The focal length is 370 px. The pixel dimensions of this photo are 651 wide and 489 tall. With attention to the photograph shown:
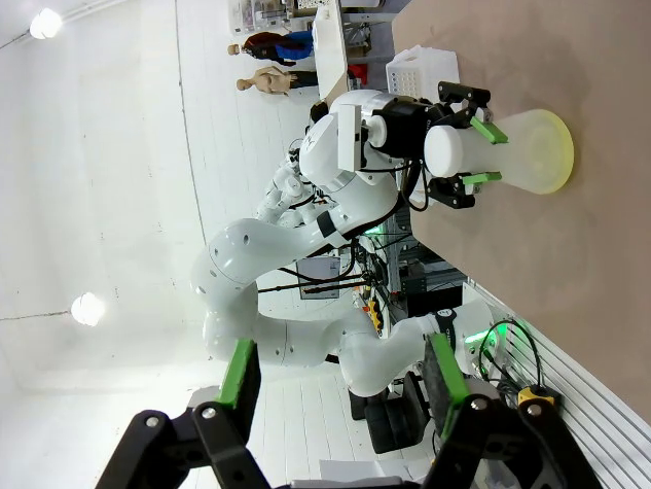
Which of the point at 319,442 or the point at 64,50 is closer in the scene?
the point at 319,442

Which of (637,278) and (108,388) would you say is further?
(108,388)

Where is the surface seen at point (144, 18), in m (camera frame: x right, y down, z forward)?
(-1.983, -2.489, 3.223)

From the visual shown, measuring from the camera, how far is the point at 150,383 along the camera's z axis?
141.48 inches

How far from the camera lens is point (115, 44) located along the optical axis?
128.16 inches

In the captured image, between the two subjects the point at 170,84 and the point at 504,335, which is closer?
the point at 504,335

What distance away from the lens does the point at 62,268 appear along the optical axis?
3.903 meters

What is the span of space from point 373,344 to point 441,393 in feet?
2.333

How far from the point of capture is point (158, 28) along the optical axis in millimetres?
3302

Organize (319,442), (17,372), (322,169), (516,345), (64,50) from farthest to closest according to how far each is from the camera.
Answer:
(17,372) > (64,50) > (319,442) > (516,345) > (322,169)

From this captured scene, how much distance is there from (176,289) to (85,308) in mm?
1338

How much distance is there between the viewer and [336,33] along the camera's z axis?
155.6 centimetres

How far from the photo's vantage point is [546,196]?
424 mm

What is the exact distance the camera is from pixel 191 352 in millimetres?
4112

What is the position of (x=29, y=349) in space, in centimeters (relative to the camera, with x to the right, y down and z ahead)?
(-399.2, 139.5, 374.4)

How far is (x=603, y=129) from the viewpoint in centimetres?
29.8

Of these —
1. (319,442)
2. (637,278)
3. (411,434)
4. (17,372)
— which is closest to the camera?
(637,278)

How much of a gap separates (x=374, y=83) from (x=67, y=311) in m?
4.678

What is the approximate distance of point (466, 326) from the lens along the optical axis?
83.1cm

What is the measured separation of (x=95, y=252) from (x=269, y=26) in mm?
3304

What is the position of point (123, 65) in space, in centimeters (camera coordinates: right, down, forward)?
(-221.4, -197.5, 335.8)

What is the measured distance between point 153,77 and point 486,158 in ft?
13.429

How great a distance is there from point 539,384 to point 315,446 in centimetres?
245.9
